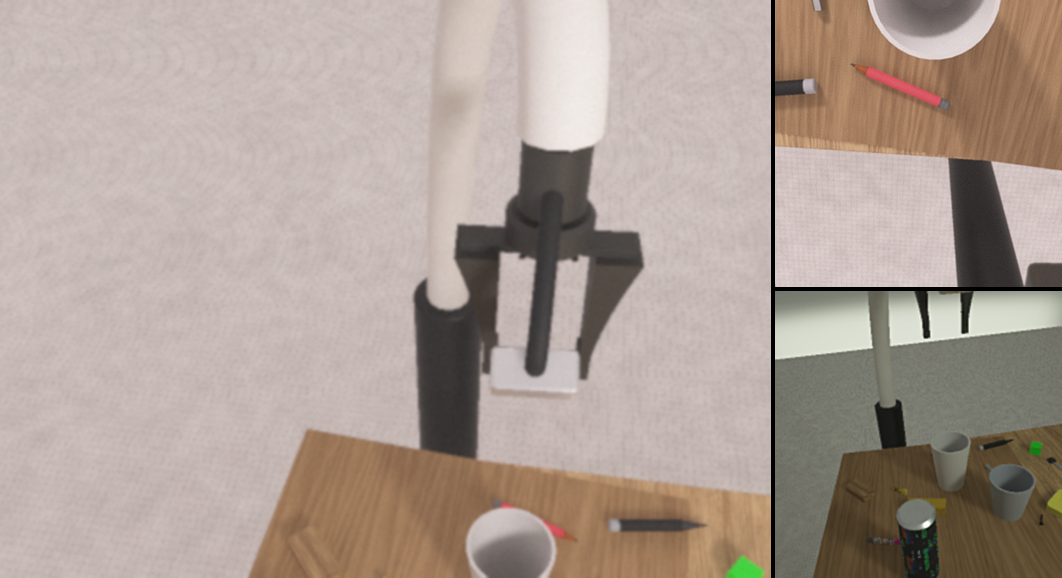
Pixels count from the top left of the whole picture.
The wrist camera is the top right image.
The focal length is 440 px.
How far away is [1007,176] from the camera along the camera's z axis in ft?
4.55

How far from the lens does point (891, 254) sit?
1533mm

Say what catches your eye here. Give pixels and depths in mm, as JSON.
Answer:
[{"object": "pen", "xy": [903, 86], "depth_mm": 385}]

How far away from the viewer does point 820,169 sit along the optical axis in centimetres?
139.6

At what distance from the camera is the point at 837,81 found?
1.290 ft

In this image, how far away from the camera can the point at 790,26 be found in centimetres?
37.4
